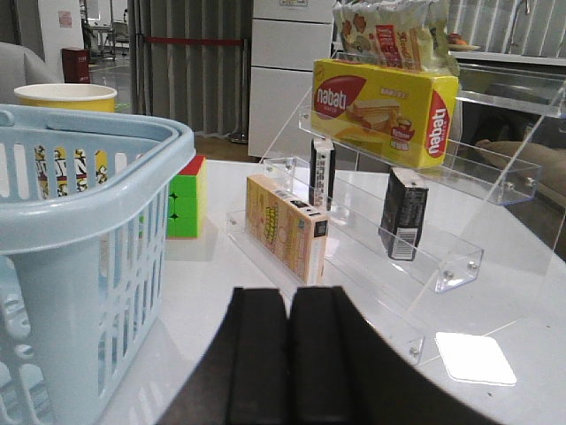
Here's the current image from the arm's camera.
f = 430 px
distant one of the tissue at pixel <402, 213>, the tan carton at pixel <285, 226>	The tan carton
distance from the tan carton at pixel <285, 226> to the tissue at pixel <402, 213>	158 mm
the yellow Nabati box at pixel <385, 106> z distance from camera	463 mm
the black-and-white pack at pixel <320, 173> z distance from camera	491 mm
the spot at <156, 127> depth value	388 mm
d(the yellow Nabati box at pixel <385, 106>, the puzzle cube at pixel <187, 199>)	270 mm
closest between the spot at <386, 88> and the puzzle cube at pixel <187, 199>	The spot at <386, 88>
